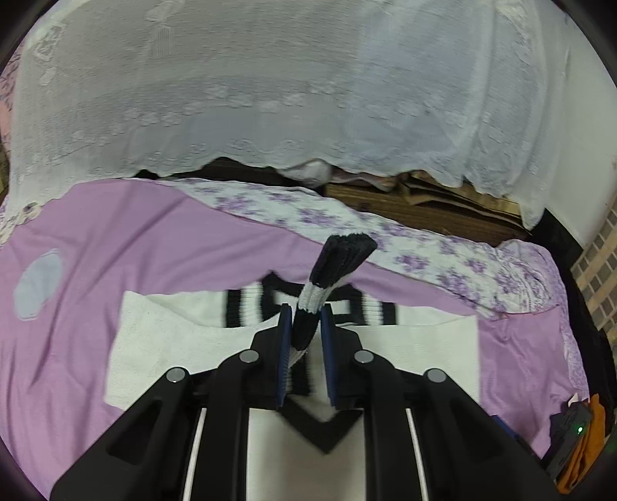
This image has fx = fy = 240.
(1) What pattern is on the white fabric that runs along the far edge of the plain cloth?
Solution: It has a pattern of purple flowers.
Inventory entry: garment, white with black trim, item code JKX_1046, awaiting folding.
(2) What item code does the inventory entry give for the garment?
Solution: The item code given for the garment is JKX_1046.
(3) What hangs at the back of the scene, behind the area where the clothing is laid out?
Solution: A sheer white curtain with embroidered flowers hangs at the back.
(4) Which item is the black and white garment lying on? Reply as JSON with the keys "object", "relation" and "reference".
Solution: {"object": "black and white garment", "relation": "on", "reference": "purple sheet"}
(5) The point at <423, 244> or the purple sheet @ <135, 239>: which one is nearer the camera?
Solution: purple sheet @ <135, 239>
